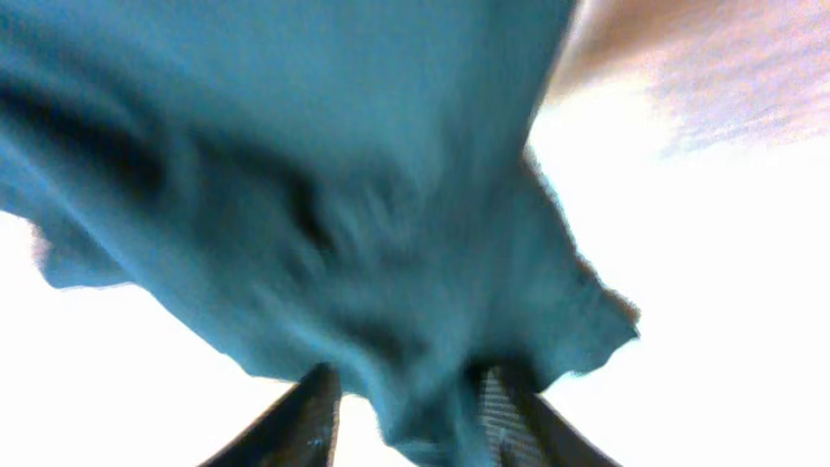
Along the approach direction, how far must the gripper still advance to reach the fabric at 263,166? Around 6.6cm.
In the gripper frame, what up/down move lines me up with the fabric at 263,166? Up 3.2cm.
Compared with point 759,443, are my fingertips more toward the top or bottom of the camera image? Top.
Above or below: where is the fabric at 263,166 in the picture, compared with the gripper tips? Above.
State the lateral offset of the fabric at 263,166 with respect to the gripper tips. Left 5.0cm.
